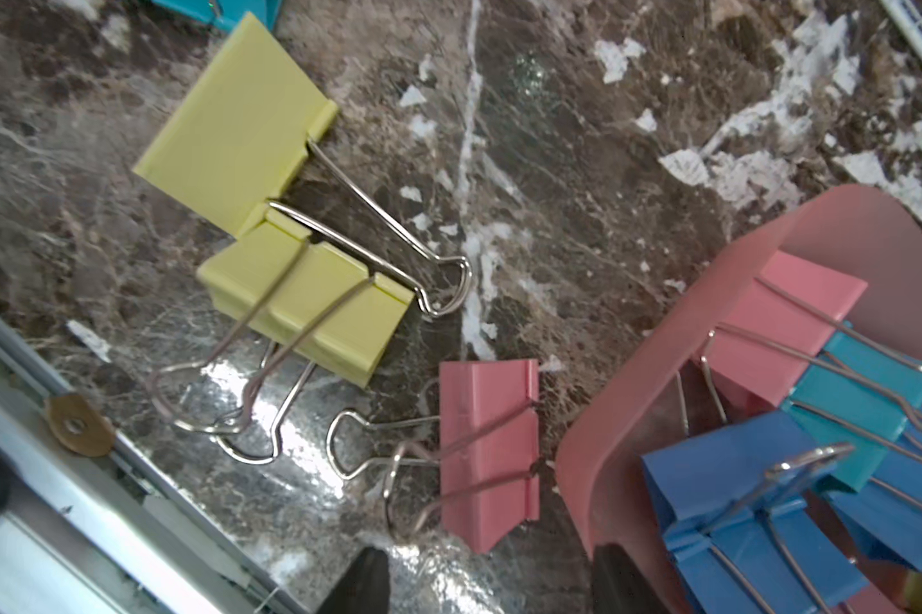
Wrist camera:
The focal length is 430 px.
If you're looking at the pink clip at pixel [483, 391] in the image and want to look at the yellow clip at pixel [226, 155] next, which way do you shift your gaze, left or right?
Answer: Left.
Interpolating halfway from the pink clip at pixel [483, 391] toward the yellow clip at pixel [226, 155], is the new point to the left or right of where you started?
Answer: Left.
